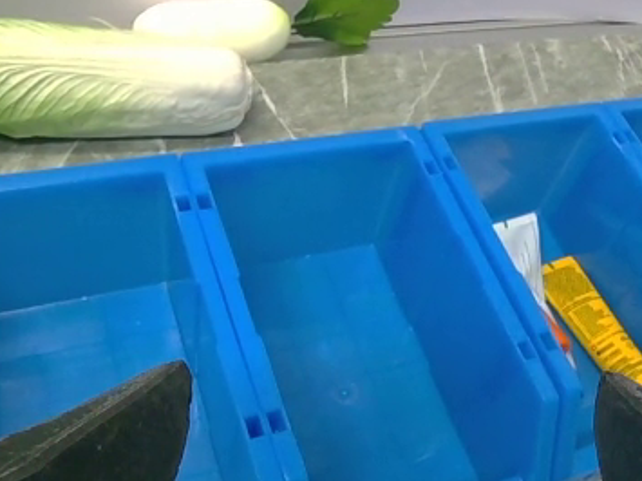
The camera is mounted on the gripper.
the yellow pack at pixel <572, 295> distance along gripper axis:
27.1 centimetres.
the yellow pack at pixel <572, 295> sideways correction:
Right by 12.0 centimetres.
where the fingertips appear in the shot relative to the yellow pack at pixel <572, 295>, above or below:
Below.
